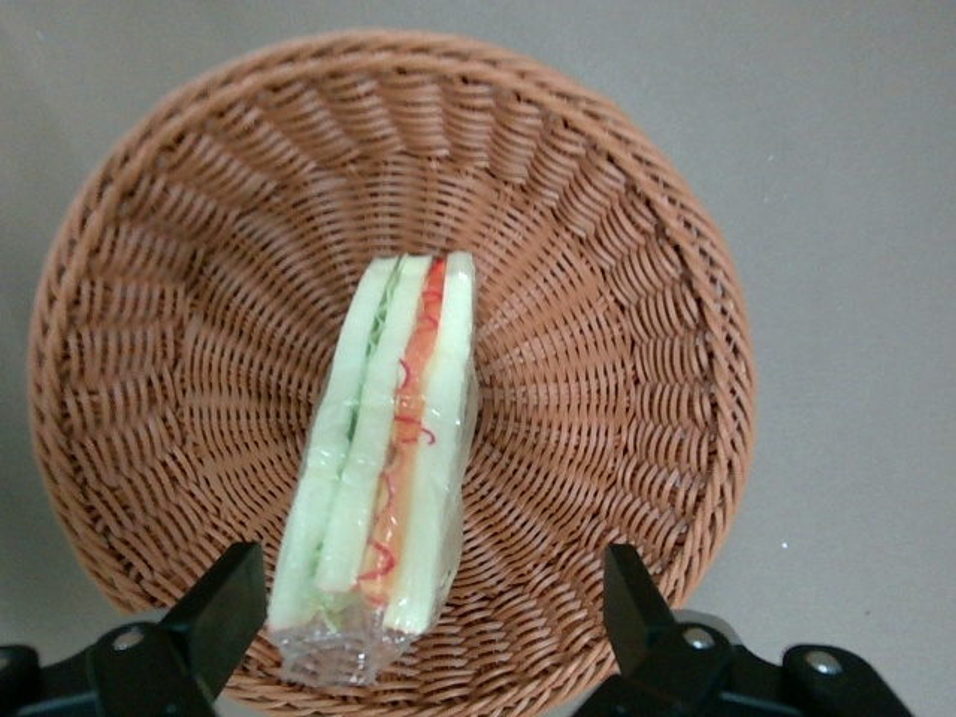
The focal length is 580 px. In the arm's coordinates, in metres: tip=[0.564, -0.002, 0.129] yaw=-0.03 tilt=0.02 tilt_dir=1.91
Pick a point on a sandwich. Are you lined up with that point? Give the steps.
Sandwich: at (386, 465)
Spot straight below the gripper: (443, 522)
Offset right in the image ≈ -0.019 m
Offset up in the image ≈ 0.016 m
Image right, in the arm's axes = (cos(yaw), sin(yaw)) = (cos(-0.03), sin(-0.03)) = (1.000, -0.030)
Image up, in the arm's axes = (-sin(yaw), cos(yaw)) = (0.030, 1.000)
Move = offset right × image right + offset up × image up = -0.019 × (1.000, -0.030) + 0.016 × (0.030, 1.000) = (-0.019, 0.017) m
New position = tip + move = (0.564, -0.002) + (-0.019, 0.017) = (0.545, 0.015) m
Distance to move = √((-0.019)² + 0.017²) = 0.025 m
Lined up (within 0.02 m)? 0.025 ≥ 0.02, so no
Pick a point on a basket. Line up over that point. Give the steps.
Basket: at (598, 299)
Spot straight below the gripper: (443, 522)
Offset right in the image ≈ 0.066 m
Offset up in the image ≈ 0.066 m
Image right, in the arm's axes = (cos(yaw), sin(yaw)) = (cos(-0.03), sin(-0.03)) = (1.000, -0.030)
Image up, in the arm's axes = (-sin(yaw), cos(yaw)) = (0.030, 1.000)
Move = offset right × image right + offset up × image up = 0.066 × (1.000, -0.030) + 0.066 × (0.030, 1.000) = (0.068, 0.064) m
New position = tip + move = (0.564, -0.002) + (0.068, 0.064) = (0.632, 0.062) m
Distance to move = √(0.068² + 0.064²) = 0.093 m
Lined up to begin with (within 0.02 m)? 0.093 ≥ 0.02, so no
